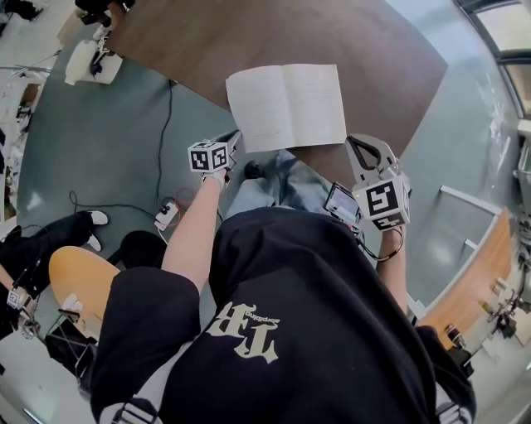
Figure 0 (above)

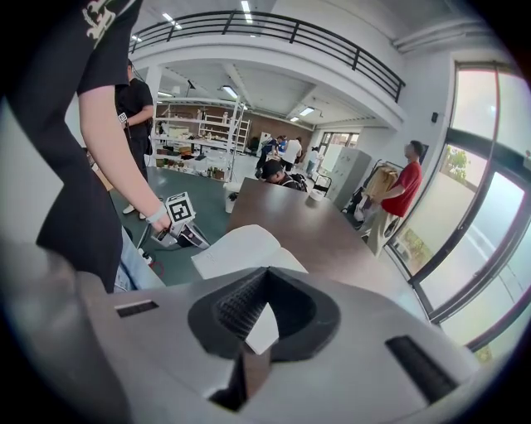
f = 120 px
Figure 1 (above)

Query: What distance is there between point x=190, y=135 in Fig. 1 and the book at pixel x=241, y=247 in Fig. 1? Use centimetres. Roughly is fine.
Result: 304 centimeters
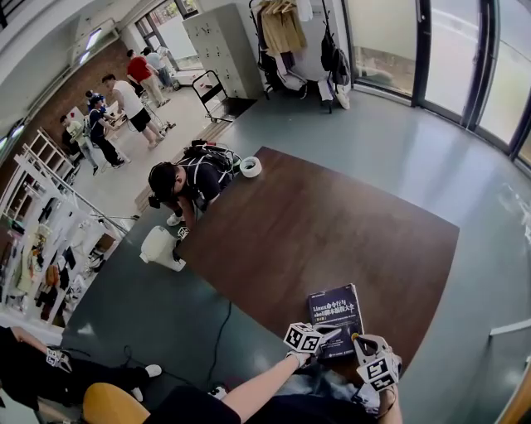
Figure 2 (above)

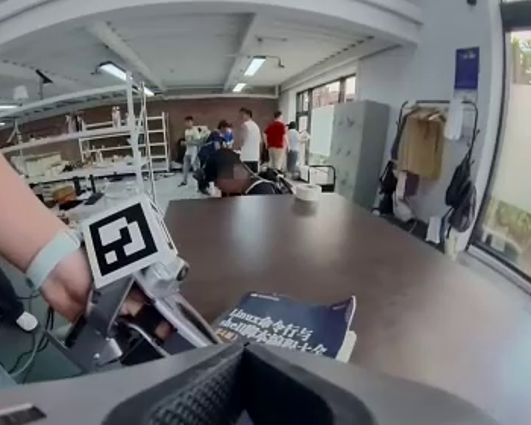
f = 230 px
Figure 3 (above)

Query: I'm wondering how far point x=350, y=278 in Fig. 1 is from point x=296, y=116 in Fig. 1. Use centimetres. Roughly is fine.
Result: 650 centimeters
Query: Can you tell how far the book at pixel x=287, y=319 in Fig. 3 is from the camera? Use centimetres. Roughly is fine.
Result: 30 centimeters
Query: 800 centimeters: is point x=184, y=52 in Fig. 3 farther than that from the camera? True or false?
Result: False
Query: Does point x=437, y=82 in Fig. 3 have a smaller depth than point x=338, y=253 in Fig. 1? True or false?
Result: False
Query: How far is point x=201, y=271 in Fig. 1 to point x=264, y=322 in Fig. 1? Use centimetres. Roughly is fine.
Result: 21 centimeters
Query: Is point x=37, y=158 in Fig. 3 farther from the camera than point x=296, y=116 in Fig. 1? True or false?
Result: False
